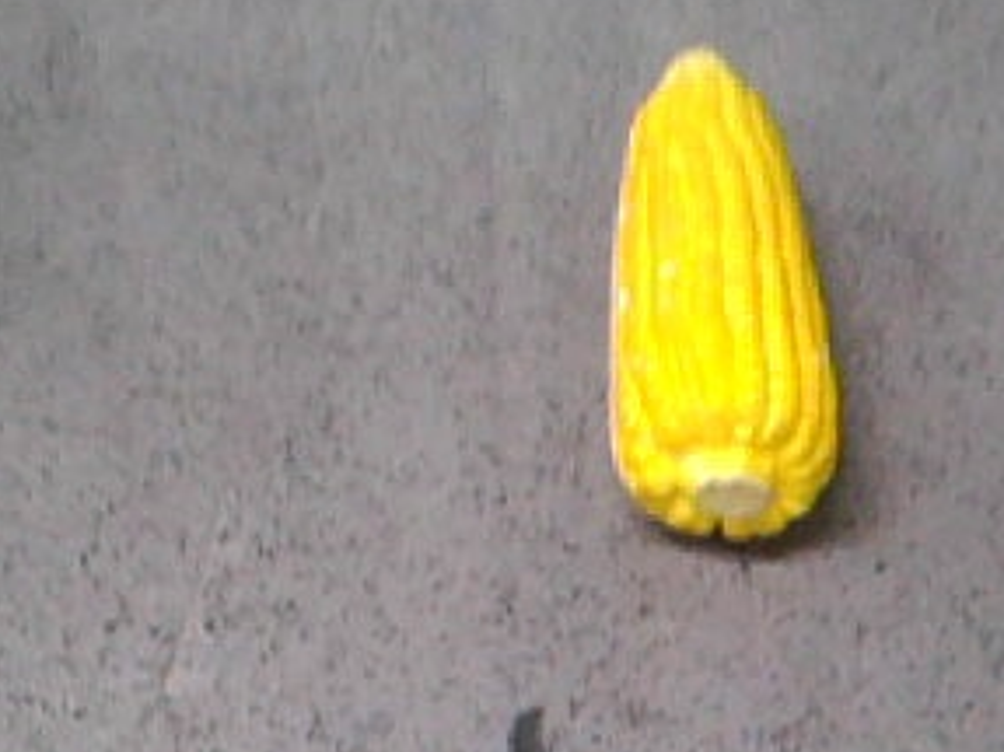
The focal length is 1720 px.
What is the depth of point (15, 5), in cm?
59.1
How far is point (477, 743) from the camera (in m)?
0.36
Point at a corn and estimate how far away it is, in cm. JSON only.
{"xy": [725, 379], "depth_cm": 37.9}
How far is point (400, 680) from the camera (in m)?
0.38
